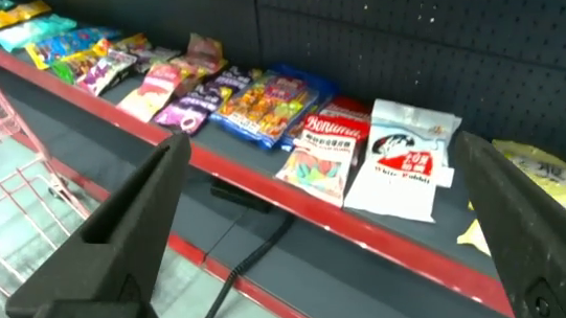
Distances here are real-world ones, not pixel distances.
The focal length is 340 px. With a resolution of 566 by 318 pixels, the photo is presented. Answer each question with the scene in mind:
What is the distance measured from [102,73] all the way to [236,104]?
0.39m

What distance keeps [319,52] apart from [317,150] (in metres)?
0.26

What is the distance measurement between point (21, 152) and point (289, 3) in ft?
4.10

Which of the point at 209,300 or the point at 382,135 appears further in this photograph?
the point at 209,300

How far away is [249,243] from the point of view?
3.171 feet

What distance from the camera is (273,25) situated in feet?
2.48

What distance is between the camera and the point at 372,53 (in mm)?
666

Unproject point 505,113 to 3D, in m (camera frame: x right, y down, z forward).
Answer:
(0.398, -0.081, 0.597)

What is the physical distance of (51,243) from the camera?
1.13 metres

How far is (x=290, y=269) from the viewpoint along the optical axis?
0.91 metres

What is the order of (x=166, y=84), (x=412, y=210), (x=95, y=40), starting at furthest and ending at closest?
(x=95, y=40)
(x=166, y=84)
(x=412, y=210)

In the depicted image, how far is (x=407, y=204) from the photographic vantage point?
0.52 m

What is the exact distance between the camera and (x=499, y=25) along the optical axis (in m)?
0.52

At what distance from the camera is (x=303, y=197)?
1.850 ft

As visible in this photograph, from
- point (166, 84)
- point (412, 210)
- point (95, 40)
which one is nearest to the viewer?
point (412, 210)

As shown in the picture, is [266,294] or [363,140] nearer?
[363,140]

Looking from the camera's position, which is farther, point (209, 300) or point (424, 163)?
point (209, 300)

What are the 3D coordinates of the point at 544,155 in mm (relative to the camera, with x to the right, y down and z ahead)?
(464, -7, 590)

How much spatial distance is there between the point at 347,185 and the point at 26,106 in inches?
60.29

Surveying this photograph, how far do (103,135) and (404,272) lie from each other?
1148mm

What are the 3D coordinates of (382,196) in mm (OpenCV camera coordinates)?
(156, 58, 532)

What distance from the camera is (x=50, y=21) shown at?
107.5cm

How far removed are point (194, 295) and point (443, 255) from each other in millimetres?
728
